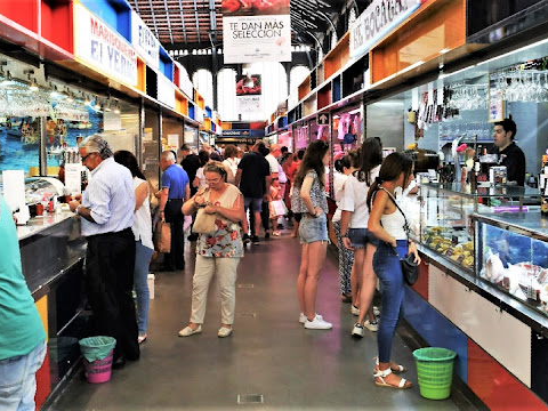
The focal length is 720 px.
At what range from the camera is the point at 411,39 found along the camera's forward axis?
618cm

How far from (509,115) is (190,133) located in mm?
9480

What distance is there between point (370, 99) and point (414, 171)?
166 centimetres

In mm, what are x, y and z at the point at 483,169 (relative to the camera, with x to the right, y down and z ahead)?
(1662, -286, 5749)

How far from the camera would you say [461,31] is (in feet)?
15.5

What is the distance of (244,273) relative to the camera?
922cm

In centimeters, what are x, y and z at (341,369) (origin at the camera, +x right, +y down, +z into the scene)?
(49, 119, 525)

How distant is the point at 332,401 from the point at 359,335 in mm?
1507

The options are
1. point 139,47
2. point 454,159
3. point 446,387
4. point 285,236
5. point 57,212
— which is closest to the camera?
point 446,387

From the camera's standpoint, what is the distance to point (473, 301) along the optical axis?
14.6ft

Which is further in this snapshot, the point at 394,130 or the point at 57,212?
the point at 394,130

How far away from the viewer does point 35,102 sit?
608cm

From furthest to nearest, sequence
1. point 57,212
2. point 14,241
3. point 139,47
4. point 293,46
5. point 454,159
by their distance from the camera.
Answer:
point 293,46 > point 139,47 > point 454,159 > point 57,212 > point 14,241

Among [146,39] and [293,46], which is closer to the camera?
[146,39]

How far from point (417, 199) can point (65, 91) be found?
11.2ft

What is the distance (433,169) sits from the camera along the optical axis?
7.80 metres

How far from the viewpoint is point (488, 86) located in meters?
6.07

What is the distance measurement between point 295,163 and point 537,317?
9.77 metres

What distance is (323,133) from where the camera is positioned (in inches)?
505

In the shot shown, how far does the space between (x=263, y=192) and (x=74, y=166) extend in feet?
18.2

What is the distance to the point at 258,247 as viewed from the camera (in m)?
11.7

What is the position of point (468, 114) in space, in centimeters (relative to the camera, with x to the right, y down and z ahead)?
(262, -122, 974)

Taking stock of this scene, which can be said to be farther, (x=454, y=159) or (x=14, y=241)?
(x=454, y=159)
